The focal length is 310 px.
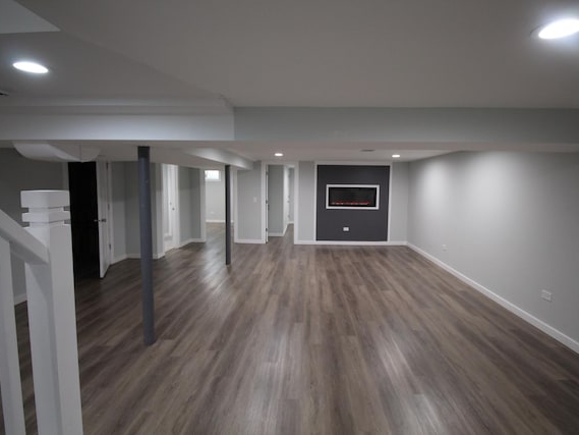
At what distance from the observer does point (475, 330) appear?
338 centimetres

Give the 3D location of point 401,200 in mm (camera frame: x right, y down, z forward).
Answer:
(2859, -443, 7946)

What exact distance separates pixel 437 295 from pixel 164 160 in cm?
445

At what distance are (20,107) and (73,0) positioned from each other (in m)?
1.99

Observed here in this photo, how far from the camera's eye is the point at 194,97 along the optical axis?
7.42 ft

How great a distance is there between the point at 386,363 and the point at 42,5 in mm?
3146

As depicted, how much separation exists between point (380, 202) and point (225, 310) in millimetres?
5312

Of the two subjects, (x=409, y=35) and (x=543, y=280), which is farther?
(x=543, y=280)

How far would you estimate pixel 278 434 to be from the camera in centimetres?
201

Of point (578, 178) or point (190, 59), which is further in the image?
point (578, 178)

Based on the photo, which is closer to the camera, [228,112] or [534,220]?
[228,112]

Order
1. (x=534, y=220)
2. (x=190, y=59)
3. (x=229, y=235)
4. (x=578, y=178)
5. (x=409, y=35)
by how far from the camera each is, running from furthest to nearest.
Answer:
(x=229, y=235) → (x=534, y=220) → (x=578, y=178) → (x=190, y=59) → (x=409, y=35)

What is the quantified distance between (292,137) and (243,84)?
64 centimetres

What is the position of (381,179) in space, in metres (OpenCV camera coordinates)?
(2.32, -0.95, 7.88)

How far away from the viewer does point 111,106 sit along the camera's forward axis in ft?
7.82

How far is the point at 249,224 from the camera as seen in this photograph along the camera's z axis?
326 inches

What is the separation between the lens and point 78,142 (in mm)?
2587

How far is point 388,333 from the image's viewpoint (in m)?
3.34

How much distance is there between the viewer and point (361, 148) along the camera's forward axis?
2694mm

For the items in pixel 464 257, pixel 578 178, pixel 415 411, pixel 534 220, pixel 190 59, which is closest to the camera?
pixel 190 59

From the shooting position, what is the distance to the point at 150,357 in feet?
9.47

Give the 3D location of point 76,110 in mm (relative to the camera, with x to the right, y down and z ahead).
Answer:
(-1639, -825, 2441)

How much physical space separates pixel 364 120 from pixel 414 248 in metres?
5.77
